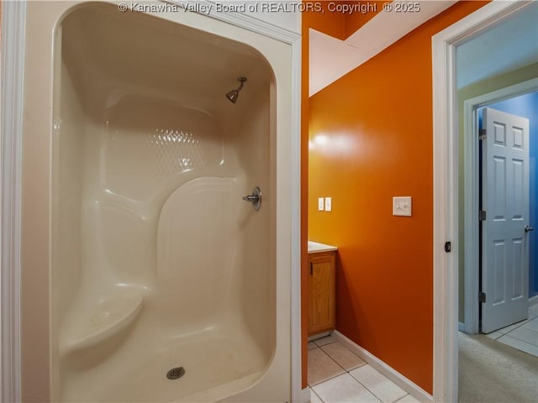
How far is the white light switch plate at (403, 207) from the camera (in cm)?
146.2
